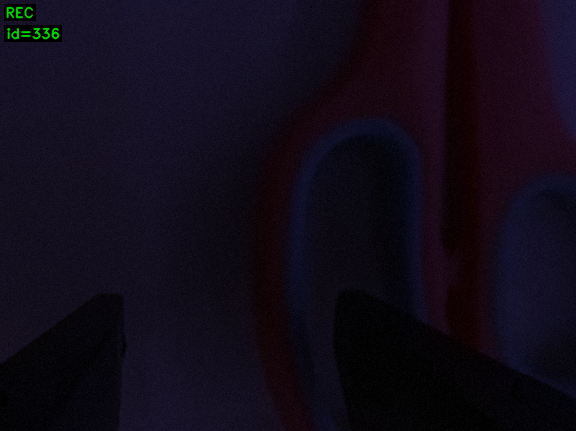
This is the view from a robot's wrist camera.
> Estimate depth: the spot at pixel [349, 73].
The depth is 4.4 in.
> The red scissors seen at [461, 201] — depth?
Depth: 4.7 in.
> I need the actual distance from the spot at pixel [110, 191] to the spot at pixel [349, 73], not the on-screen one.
approx 1.7 in
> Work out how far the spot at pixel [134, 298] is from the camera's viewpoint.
Close to 4.4 in.
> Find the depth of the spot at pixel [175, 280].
It's roughly 4.5 in from the lens.
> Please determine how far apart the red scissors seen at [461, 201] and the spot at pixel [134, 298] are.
Somewhere around 2.3 in.
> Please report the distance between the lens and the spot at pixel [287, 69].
I'd say 4.5 in.
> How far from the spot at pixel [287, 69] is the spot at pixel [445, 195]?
About 1.4 in, straight-line.
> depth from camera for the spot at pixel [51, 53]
Around 4.1 in.
